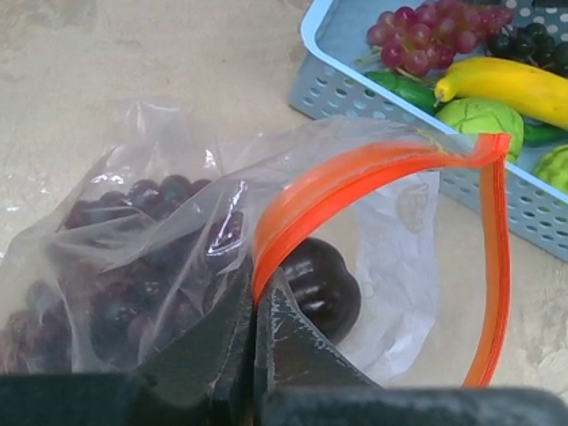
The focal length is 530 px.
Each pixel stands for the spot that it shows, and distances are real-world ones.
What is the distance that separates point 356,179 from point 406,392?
0.094 m

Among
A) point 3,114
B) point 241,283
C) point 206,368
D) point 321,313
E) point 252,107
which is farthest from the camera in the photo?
point 252,107

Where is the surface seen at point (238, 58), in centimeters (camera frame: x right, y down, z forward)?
(-3.5, -11.7, 39.6)

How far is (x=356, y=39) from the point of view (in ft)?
1.398

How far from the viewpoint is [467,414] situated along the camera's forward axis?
3.4cm

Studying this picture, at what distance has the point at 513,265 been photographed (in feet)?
1.340

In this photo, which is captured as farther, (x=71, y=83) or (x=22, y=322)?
(x=71, y=83)

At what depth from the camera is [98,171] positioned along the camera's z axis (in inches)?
13.57

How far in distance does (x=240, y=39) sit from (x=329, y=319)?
0.766ft

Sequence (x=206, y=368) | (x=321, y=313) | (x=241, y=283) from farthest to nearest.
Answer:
1. (x=321, y=313)
2. (x=241, y=283)
3. (x=206, y=368)

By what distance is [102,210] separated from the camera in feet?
1.079

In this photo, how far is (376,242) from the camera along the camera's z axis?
37.2 cm

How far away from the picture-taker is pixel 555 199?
0.344m

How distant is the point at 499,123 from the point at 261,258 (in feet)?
0.967

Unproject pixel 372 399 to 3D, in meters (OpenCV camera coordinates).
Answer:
(0.006, 0.012, 0.035)

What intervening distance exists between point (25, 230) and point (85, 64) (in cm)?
12.3

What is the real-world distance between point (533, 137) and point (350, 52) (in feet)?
0.524

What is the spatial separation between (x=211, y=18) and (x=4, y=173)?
187 millimetres

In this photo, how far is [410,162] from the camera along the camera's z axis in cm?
13.6

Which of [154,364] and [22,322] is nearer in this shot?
[154,364]

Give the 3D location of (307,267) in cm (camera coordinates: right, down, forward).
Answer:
(1.2, 2.8, 27.6)

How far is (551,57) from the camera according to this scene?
423mm

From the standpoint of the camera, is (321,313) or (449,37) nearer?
(321,313)
